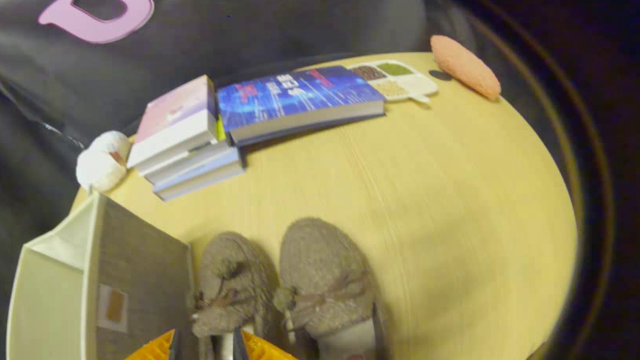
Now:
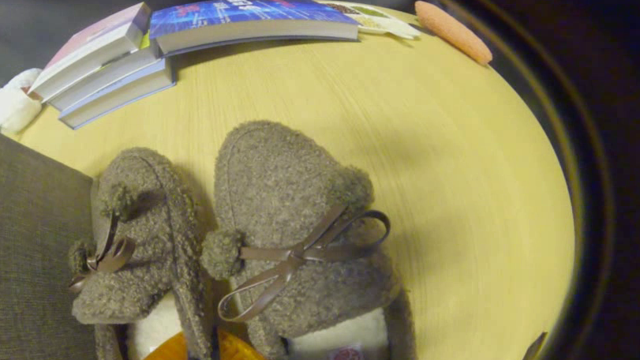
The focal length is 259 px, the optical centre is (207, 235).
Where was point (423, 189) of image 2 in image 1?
[421, 246]
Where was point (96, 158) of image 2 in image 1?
[188, 228]
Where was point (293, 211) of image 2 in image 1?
[321, 277]
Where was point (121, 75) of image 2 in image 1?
[203, 160]
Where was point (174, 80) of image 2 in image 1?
[244, 166]
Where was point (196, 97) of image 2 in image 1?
[261, 183]
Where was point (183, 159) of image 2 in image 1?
[255, 235]
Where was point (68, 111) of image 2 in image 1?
[161, 187]
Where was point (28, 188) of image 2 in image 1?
[152, 251]
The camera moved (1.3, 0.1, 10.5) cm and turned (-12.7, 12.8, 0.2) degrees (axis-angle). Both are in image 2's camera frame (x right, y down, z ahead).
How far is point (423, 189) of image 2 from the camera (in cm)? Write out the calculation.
In image 1: (421, 246)
Lens distortion: too large to triangulate
Depth by eye ≈ 14.0 cm
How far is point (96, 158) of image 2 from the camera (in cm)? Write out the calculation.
In image 1: (188, 228)
Lens distortion: too large to triangulate
Depth by eye ≈ 27.1 cm
